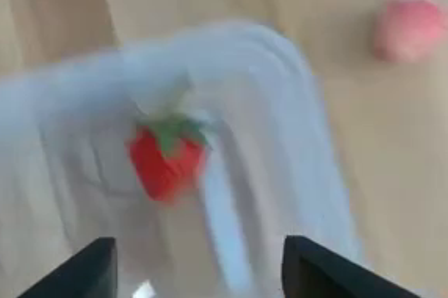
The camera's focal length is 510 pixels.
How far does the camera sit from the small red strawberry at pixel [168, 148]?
About 21.0 centimeters

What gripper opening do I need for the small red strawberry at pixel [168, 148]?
About 3.1 centimeters

